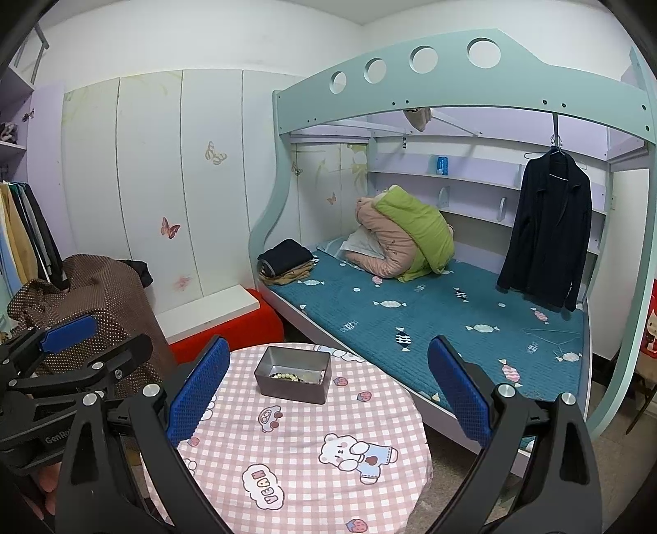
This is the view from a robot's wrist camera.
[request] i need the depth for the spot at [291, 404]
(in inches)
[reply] 18.2 in
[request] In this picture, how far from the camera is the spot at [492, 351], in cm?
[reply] 86.5 cm
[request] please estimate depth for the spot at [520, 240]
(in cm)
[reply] 111.0 cm
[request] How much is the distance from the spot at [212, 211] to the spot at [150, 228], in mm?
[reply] 405 mm
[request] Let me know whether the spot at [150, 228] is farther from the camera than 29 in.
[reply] yes
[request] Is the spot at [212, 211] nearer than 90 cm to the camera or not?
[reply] no
